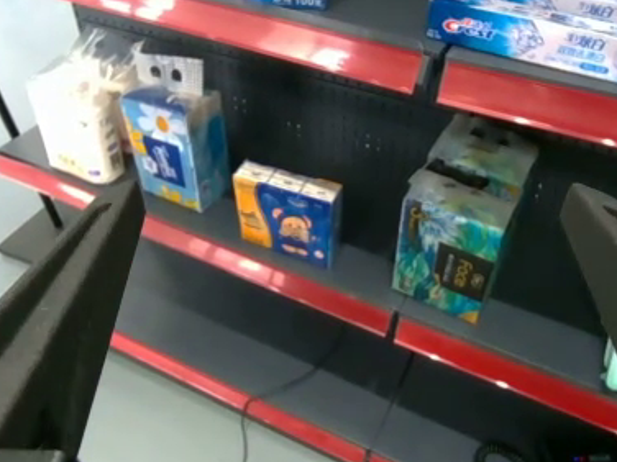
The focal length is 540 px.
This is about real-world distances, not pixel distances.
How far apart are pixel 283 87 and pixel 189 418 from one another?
0.683m

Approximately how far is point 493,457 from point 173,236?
26.97 inches

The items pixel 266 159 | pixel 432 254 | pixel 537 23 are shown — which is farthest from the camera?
pixel 266 159

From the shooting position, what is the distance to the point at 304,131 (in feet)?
3.066

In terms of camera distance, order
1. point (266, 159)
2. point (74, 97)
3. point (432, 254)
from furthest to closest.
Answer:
point (266, 159)
point (74, 97)
point (432, 254)

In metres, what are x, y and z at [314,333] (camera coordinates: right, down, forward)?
(0.014, 0.214, 1.139)

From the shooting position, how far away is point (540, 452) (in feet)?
3.171

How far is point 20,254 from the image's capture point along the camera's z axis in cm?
138.9

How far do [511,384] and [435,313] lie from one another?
0.133m

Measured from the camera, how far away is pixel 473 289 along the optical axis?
0.713m

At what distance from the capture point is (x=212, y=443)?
107.4cm

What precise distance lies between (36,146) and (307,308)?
2.044ft

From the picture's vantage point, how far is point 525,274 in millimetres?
825

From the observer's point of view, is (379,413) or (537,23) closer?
(537,23)

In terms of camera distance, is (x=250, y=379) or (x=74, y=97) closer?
(x=74, y=97)

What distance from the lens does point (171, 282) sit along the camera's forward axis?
1.234 metres

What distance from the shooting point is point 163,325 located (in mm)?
1150

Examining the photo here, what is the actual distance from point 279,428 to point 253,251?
1.288 feet

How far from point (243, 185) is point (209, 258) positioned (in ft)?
0.508

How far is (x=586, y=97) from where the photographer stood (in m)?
0.464

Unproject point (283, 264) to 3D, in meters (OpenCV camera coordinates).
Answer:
(-0.037, 0.051, 0.823)

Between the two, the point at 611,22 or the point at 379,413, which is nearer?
the point at 611,22

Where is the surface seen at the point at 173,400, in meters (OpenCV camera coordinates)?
(-0.279, 0.352, 1.133)
